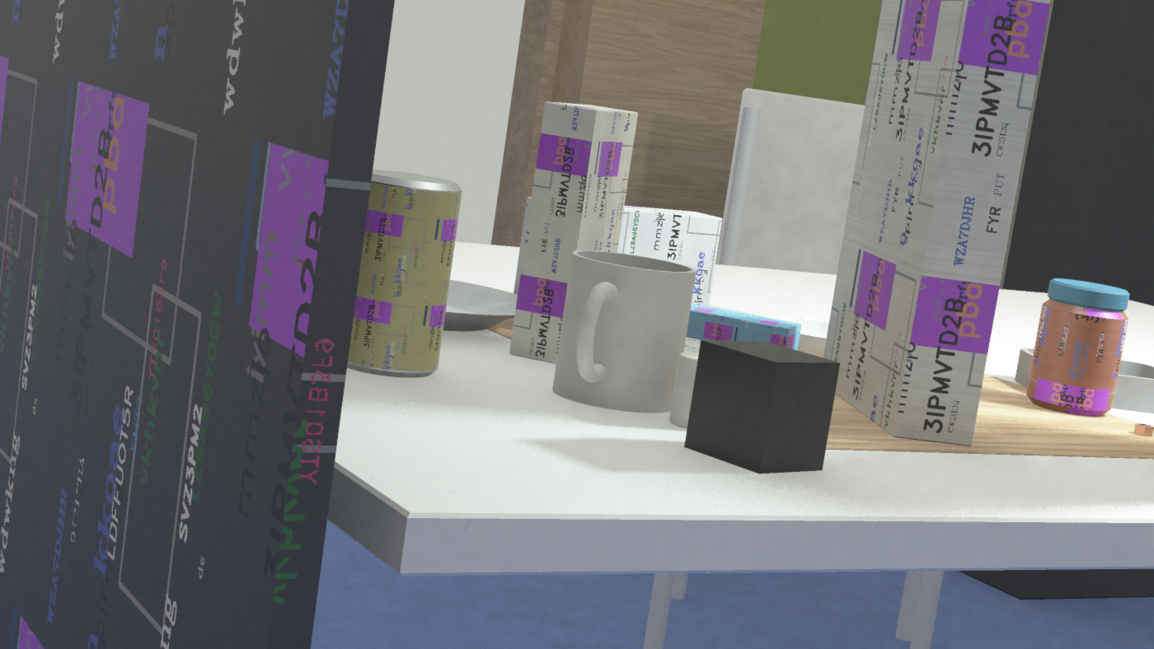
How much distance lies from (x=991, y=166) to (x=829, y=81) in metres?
5.238

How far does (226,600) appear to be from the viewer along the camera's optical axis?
86.6cm

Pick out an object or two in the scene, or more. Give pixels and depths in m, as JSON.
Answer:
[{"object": "nut", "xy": [1143, 429], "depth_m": 1.376}, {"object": "box", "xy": [569, 213], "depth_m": 1.300}]

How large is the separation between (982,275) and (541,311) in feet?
0.986

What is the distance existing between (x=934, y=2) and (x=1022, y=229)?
93.38 inches

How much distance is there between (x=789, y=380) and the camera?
1.048 meters

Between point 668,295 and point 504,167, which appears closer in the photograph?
point 668,295

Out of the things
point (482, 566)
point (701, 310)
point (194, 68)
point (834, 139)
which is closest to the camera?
point (482, 566)

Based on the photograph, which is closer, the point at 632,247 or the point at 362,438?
the point at 362,438

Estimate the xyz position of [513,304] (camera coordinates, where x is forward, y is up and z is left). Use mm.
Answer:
(1473, 16, 49)

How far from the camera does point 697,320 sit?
4.614 ft

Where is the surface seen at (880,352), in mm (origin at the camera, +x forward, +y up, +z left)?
(1268, -18, -202)

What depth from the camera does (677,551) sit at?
926 millimetres

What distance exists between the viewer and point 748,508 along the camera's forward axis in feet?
3.148

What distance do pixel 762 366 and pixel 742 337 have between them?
35.0 cm

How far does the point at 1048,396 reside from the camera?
1.430 meters

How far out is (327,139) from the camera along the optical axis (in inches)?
31.18

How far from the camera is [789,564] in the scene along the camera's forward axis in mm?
960
